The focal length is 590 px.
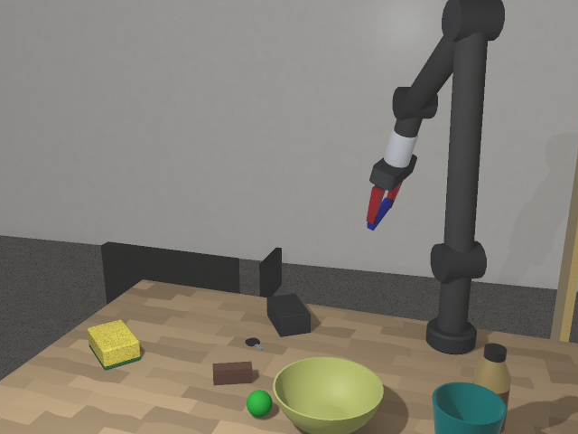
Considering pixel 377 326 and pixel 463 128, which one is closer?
pixel 463 128

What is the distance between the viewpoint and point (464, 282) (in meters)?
1.05

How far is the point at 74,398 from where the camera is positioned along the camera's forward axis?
94.3 cm

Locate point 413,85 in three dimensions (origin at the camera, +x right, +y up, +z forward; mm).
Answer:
(249, 264, 1192)

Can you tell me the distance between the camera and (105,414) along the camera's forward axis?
2.962ft

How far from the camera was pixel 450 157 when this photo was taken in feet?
3.33

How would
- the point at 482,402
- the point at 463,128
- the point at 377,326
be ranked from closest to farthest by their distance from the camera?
the point at 482,402
the point at 463,128
the point at 377,326

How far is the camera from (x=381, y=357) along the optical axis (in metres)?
1.07

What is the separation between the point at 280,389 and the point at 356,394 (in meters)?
0.12

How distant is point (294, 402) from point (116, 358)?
13.15 inches

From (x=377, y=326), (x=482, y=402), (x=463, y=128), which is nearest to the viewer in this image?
(x=482, y=402)

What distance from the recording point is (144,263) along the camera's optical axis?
260.9 cm

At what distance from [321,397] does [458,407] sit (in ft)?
0.72

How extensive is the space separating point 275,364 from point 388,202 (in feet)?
1.84

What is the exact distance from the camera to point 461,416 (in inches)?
32.12

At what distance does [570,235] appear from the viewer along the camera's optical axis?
8.070ft

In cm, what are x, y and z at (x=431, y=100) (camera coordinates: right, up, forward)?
(29.0, 23.7, 120.9)

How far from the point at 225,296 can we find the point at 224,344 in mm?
215

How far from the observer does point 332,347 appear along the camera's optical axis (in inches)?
43.25

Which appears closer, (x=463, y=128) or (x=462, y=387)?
(x=462, y=387)

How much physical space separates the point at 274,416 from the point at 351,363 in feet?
0.48

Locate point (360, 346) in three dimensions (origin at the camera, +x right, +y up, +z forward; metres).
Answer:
(0.134, -0.242, 1.102)
